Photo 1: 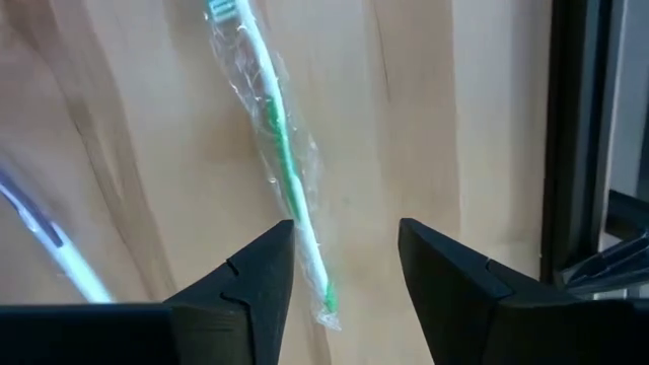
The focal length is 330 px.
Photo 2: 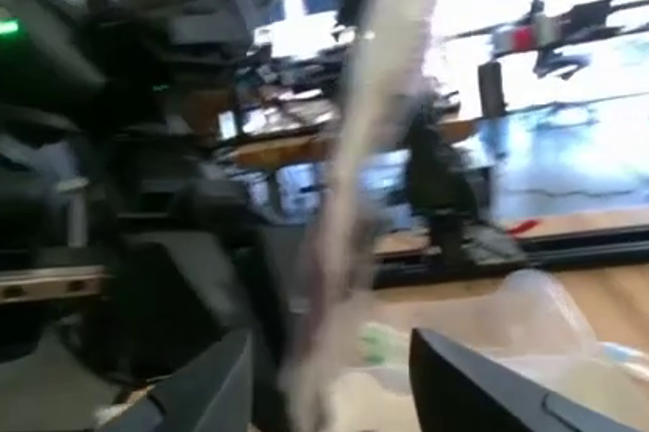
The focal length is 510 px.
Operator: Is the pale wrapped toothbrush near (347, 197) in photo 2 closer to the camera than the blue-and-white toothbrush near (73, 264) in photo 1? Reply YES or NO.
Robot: YES
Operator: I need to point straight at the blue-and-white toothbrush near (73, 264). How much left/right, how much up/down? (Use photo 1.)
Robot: 13.0 centimeters left / 3.8 centimeters down
